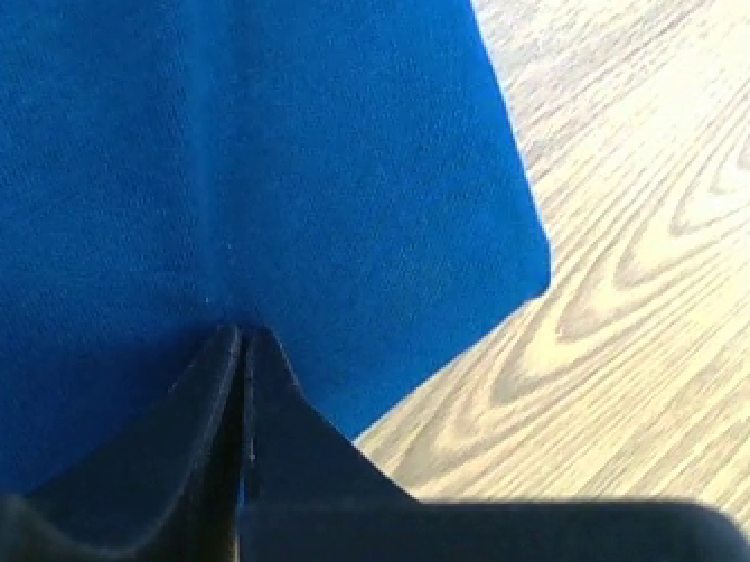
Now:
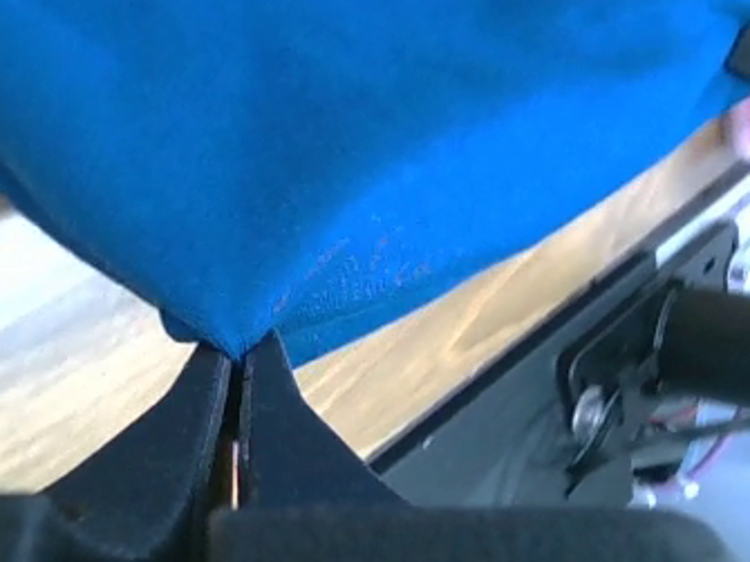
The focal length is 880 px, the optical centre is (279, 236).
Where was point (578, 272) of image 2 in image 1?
out of view
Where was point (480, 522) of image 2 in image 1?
on the gripper
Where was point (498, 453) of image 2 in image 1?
out of view
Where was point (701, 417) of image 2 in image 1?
out of view
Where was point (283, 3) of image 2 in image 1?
out of view
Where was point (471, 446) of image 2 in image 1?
out of view
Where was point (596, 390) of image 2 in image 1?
out of view
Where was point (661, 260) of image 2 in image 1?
out of view
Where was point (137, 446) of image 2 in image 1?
on the gripper
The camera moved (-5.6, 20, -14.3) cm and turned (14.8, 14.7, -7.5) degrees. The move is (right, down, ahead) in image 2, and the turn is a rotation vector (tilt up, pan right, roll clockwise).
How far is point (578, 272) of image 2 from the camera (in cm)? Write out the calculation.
Same point in image 1: out of view, so can't triangulate
Estimated depth ~ 43.2 cm
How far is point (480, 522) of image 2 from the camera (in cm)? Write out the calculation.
Same point in image 1: it moves with the camera, so can't triangulate
Estimated depth ~ 3.2 cm
